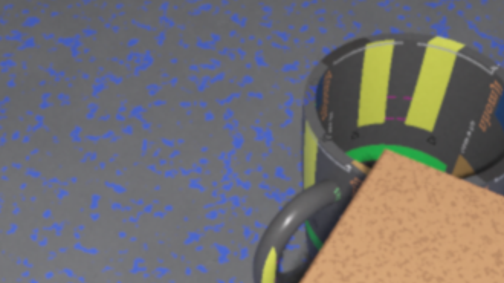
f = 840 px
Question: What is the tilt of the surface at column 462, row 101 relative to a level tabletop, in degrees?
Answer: 86

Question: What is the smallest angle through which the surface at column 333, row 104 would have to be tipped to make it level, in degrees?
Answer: 86

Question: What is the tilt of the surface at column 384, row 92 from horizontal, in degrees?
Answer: 86

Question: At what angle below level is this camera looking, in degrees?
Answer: 46

